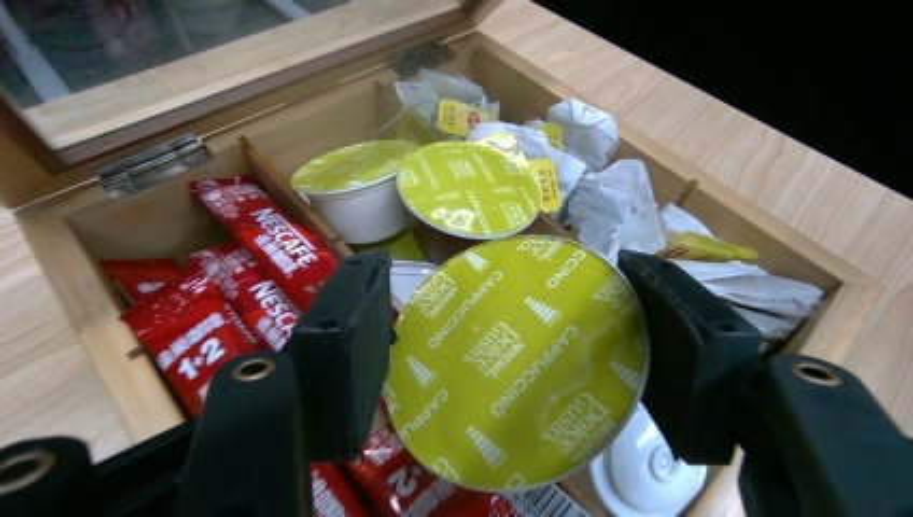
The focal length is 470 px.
the yellow-green Cappuccino foil at <522, 350> width (real): 0.04m
